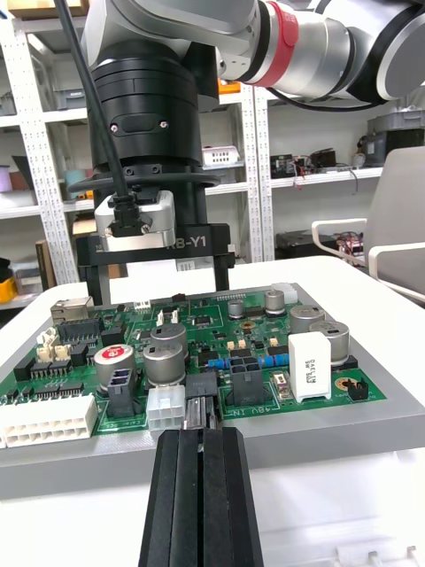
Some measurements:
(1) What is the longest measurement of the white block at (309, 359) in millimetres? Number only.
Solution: 27
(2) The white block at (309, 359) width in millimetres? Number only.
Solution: 17
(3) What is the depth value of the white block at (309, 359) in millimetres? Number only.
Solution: 142
